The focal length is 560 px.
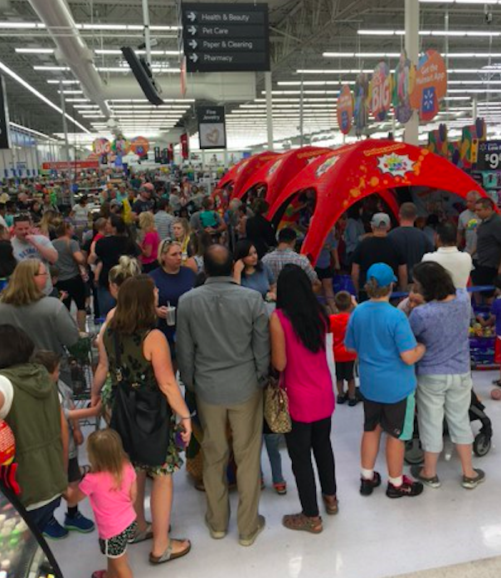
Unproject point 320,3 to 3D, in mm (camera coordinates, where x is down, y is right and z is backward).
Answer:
(-6720, 1648, -13117)

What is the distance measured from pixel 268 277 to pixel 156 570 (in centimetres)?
236

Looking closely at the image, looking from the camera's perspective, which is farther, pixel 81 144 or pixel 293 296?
pixel 81 144

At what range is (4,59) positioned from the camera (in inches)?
679

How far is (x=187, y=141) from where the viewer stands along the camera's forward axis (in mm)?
22438

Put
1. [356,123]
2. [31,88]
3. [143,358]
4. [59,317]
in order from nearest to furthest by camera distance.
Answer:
[143,358], [59,317], [356,123], [31,88]

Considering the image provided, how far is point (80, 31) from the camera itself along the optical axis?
1302 centimetres

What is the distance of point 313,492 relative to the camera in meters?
2.86

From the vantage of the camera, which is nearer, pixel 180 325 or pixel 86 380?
pixel 180 325

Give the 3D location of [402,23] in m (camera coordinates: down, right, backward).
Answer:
(-7.42, 4.25, -15.56)

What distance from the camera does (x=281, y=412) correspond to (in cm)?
272

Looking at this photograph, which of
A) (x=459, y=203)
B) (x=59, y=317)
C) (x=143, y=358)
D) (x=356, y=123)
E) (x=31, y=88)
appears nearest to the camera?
(x=143, y=358)

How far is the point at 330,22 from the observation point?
43.5 feet

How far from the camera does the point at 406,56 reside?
9133mm

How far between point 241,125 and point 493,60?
19.8 meters

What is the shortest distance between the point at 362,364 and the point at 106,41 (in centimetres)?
1718

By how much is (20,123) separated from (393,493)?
3520cm

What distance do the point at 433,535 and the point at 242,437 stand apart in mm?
1106

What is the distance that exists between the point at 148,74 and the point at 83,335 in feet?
19.6

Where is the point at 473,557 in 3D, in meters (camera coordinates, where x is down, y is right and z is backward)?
(1.29, 1.07, -2.68)

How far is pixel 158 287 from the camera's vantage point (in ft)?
12.1

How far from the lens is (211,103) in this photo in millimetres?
21328

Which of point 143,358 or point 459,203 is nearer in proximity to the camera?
point 143,358
